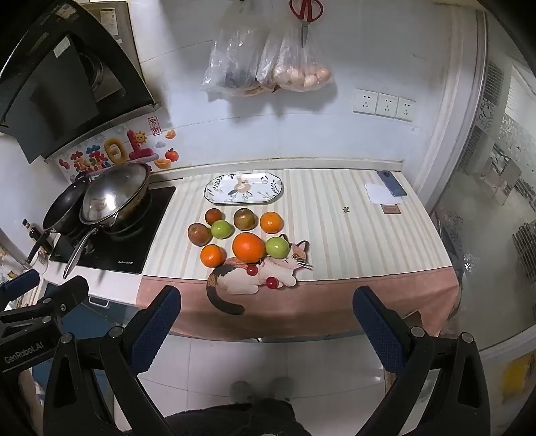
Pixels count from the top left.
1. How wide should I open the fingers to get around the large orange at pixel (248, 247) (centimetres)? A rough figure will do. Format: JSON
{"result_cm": 9}
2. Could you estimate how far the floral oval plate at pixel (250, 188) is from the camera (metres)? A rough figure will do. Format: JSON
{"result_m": 0.74}
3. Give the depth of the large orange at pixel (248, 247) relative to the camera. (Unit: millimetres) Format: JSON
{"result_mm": 519}
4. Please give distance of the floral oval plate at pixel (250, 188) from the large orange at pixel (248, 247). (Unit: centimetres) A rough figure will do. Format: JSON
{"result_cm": 30}
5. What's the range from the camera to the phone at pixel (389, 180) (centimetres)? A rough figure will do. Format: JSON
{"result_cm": 73}
